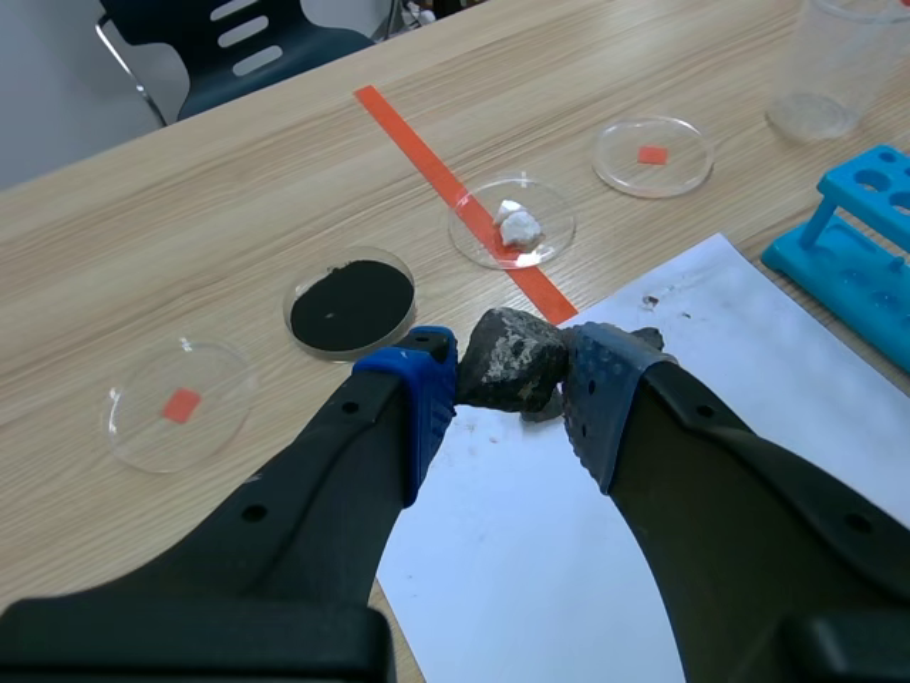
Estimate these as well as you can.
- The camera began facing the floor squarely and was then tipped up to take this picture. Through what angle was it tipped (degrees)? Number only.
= 35
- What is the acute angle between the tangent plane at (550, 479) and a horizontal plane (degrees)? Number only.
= 0
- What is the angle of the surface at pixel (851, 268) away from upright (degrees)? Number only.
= 89
